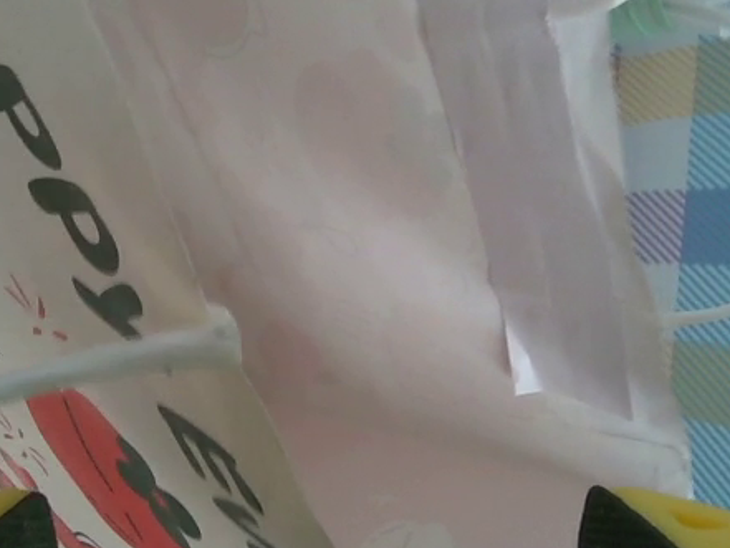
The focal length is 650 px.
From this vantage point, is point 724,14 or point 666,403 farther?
point 724,14

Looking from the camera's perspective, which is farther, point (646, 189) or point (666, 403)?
point (646, 189)

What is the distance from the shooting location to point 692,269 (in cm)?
77.0

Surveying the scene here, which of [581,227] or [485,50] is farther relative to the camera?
[581,227]

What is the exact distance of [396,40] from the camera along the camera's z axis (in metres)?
0.165

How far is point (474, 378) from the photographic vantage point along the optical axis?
0.781 feet

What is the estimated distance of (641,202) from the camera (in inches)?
32.12

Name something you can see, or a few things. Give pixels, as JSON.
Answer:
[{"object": "white cord handle", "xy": [7, 389]}]

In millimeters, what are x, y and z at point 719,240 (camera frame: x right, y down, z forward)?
(395, -37, 757)

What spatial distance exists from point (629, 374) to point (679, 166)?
0.675 metres

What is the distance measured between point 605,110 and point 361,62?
0.064m

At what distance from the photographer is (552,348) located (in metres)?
0.216

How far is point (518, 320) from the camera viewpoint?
8.52 inches

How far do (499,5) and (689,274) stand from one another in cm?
72.2

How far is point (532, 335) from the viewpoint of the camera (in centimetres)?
21.7

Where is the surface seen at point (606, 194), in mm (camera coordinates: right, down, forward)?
(58, -19, 162)

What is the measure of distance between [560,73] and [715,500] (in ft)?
2.389

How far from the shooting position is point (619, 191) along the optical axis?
0.517 feet
